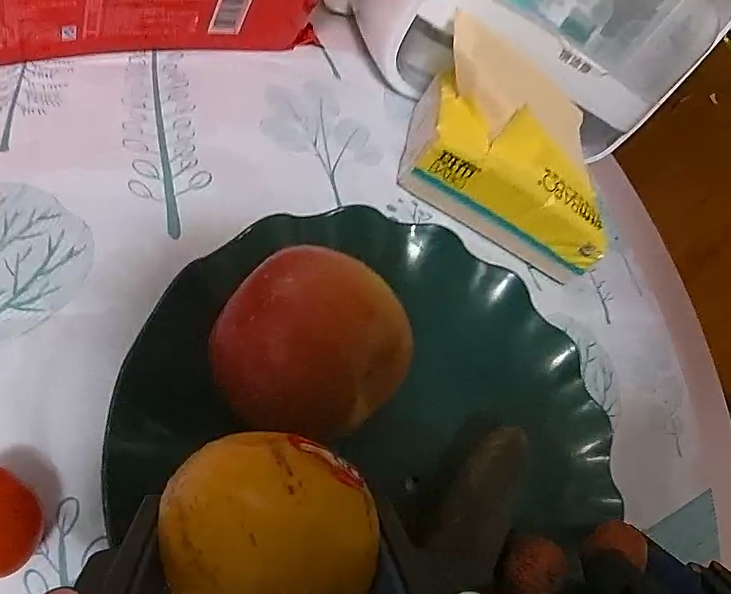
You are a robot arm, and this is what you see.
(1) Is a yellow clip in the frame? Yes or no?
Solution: No.
